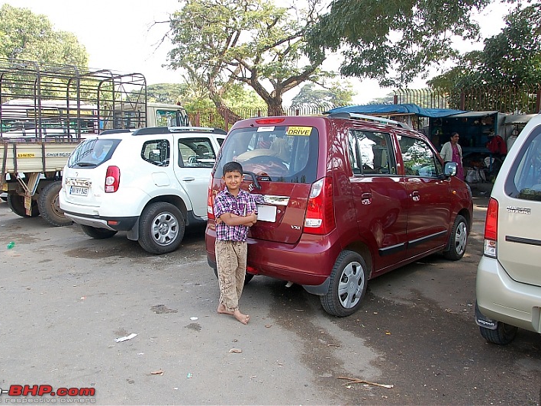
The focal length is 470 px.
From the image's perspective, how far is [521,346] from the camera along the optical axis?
12.2 ft

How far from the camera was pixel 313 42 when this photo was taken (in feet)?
40.4

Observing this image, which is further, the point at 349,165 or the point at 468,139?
the point at 468,139

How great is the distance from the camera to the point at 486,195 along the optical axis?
39.1ft

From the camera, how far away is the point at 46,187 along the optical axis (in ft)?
27.6

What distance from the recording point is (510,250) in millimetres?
3109

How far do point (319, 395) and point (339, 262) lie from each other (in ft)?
4.38

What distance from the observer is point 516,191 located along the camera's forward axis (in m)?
3.12

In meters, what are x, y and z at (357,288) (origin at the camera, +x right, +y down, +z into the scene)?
(0.82, 0.81, 4.45)

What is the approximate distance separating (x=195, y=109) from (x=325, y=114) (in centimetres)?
1677

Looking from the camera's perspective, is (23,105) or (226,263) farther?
(23,105)

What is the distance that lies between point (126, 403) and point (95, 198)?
3951 millimetres

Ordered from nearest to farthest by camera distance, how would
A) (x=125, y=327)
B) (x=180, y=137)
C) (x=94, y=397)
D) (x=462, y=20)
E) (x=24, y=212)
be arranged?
1. (x=94, y=397)
2. (x=125, y=327)
3. (x=180, y=137)
4. (x=24, y=212)
5. (x=462, y=20)

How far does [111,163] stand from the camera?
20.6 ft

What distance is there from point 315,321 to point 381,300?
94 cm

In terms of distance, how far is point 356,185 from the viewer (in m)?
4.27

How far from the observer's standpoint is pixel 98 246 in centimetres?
724

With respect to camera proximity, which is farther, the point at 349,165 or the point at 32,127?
the point at 32,127

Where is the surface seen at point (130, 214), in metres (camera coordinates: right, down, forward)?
(-1.90, 0.16, 6.28)

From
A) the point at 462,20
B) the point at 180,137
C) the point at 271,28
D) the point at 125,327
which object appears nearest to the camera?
the point at 125,327

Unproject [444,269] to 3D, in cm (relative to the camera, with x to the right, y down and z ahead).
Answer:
(217, 82, 590)

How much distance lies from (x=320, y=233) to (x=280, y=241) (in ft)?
1.33

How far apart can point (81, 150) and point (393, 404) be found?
576cm
